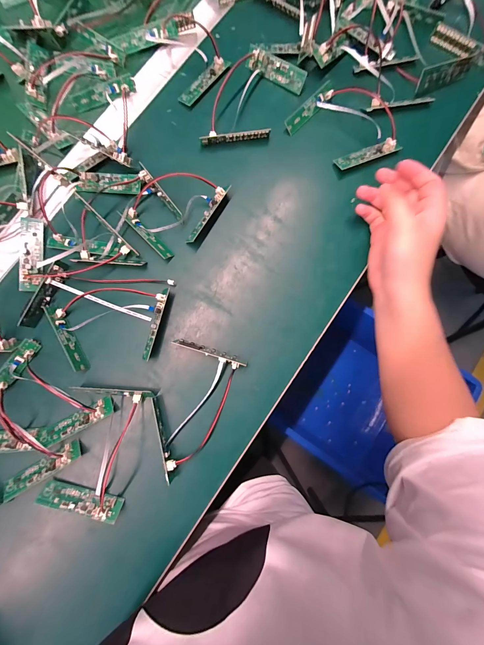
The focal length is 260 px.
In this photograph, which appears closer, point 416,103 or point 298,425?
point 416,103

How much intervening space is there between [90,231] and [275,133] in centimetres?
26.4

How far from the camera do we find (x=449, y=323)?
92.7cm

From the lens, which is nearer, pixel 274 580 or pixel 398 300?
pixel 274 580

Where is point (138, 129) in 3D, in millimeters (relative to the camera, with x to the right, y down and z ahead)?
(-134, -251, 342)

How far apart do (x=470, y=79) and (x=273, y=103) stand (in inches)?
10.30

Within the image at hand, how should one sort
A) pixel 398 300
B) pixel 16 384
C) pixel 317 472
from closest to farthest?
pixel 398 300, pixel 16 384, pixel 317 472

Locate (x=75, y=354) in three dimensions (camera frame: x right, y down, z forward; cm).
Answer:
(-18.6, 3.6, 29.4)

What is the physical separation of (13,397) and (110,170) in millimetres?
288

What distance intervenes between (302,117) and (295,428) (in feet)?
2.899

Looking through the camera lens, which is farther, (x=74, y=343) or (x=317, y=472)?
(x=317, y=472)

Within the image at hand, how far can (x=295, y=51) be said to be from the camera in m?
0.353

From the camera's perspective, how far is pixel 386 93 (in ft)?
1.106

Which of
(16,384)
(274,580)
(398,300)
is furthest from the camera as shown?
(16,384)

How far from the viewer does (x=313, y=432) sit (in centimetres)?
93.8

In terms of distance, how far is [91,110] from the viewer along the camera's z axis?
346mm

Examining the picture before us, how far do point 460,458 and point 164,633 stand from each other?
0.932ft

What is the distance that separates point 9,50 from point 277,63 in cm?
36.6

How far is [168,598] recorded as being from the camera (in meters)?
0.243

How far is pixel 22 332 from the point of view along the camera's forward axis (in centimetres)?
30.5

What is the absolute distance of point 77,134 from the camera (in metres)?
0.331

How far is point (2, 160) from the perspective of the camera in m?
0.339

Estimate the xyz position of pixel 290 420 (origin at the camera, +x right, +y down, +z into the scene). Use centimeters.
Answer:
(17.1, 34.6, 92.5)
